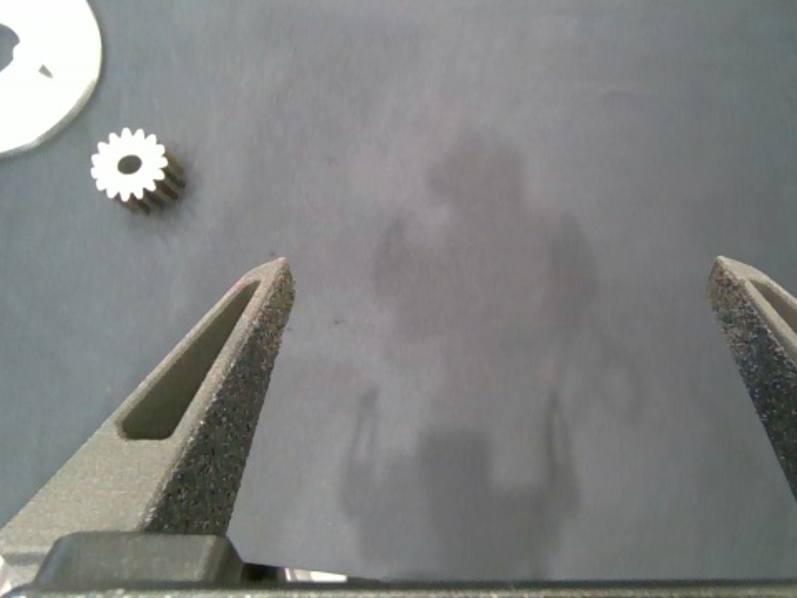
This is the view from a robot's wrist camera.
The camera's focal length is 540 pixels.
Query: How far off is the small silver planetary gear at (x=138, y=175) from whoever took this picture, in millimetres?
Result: 302 millimetres
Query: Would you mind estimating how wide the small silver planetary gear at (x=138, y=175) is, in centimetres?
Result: 4.0 centimetres
